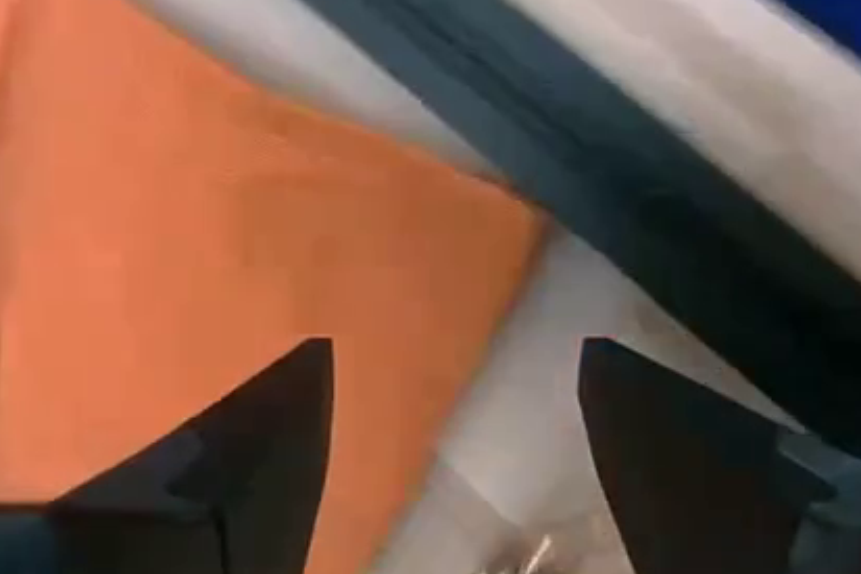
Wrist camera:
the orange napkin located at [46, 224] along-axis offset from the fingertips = 0.055 meters
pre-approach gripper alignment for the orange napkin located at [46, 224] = left 0.092 meters, up 0.004 meters
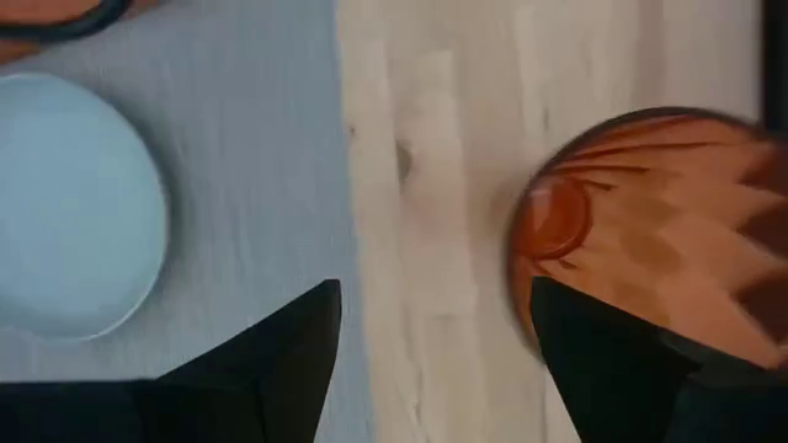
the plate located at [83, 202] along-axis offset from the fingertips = 0.200 meters
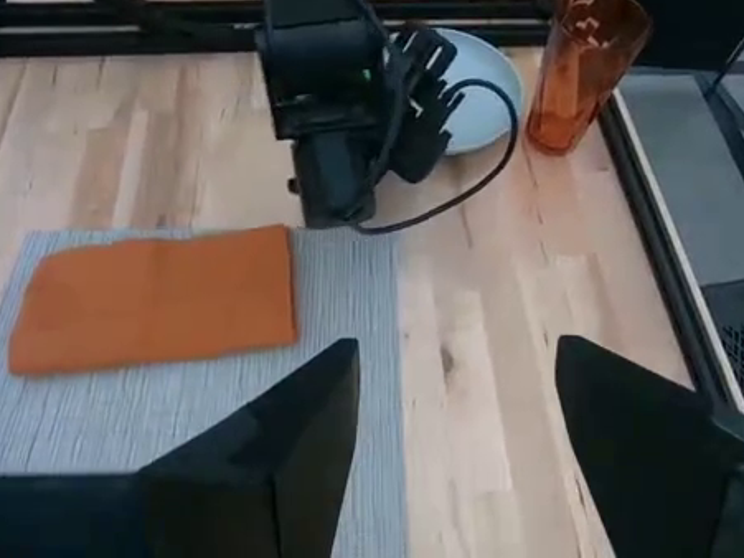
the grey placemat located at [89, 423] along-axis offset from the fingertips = 0.263 meters
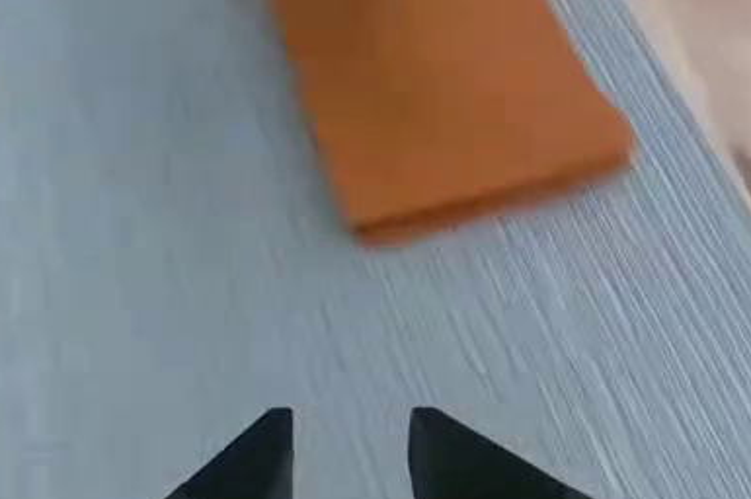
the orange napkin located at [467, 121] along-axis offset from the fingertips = 0.182 meters
